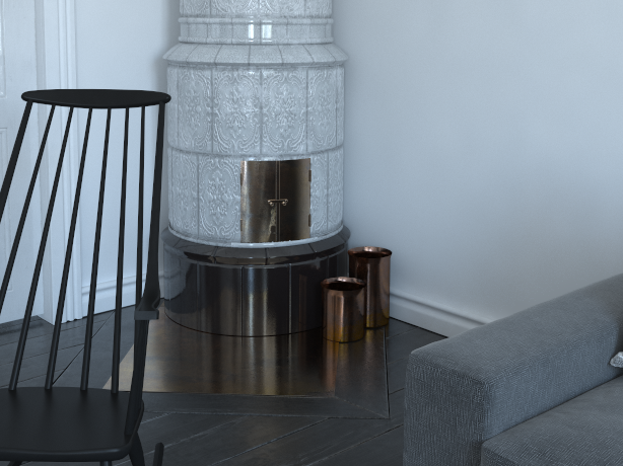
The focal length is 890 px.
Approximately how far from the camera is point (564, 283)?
119 inches

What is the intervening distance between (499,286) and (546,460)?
149 cm

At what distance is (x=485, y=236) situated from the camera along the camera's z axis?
3.23 metres

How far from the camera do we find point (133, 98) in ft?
7.59

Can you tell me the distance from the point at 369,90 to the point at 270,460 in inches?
63.0

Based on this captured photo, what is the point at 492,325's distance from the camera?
2118 millimetres

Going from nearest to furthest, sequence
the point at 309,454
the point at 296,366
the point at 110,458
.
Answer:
1. the point at 110,458
2. the point at 309,454
3. the point at 296,366

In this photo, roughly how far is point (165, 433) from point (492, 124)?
4.90 ft

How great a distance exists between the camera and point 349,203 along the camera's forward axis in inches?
147

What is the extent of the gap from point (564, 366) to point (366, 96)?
1792 millimetres

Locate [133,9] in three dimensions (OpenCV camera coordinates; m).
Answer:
(-0.71, -0.89, 3.51)

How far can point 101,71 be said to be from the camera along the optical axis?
348cm

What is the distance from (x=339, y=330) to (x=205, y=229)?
0.62 meters

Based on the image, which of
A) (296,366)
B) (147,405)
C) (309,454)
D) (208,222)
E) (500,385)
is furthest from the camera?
(208,222)

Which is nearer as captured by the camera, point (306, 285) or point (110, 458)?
point (110, 458)

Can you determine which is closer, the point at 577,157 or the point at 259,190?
the point at 577,157

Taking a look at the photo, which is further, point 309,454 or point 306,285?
point 306,285

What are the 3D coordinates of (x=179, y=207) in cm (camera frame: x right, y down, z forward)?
(-51, -10, 348)

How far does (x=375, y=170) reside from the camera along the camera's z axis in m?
3.59

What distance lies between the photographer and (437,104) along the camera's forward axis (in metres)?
3.29

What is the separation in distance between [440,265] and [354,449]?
1.03 m

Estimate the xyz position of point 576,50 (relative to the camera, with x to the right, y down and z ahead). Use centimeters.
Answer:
(86, -59, 282)

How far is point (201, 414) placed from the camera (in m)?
2.79
